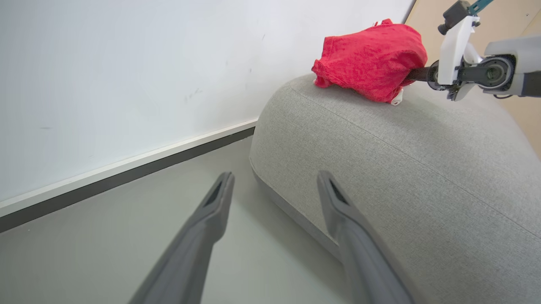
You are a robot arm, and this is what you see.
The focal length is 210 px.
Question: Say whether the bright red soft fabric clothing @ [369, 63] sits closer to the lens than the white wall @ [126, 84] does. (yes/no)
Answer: yes

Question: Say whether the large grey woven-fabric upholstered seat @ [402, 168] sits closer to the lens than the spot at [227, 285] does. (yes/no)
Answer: yes

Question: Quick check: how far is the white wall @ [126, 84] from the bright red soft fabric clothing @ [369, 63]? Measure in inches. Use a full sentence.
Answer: As the crow flies, the white wall @ [126, 84] to the bright red soft fabric clothing @ [369, 63] is 18.2 inches.

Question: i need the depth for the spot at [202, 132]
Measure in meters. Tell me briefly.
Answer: The spot at [202, 132] is at a depth of 0.642 meters.

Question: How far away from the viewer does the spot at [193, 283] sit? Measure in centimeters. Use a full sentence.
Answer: The spot at [193, 283] has a depth from the camera of 6.3 centimeters.

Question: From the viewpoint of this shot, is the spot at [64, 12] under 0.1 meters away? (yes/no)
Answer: no

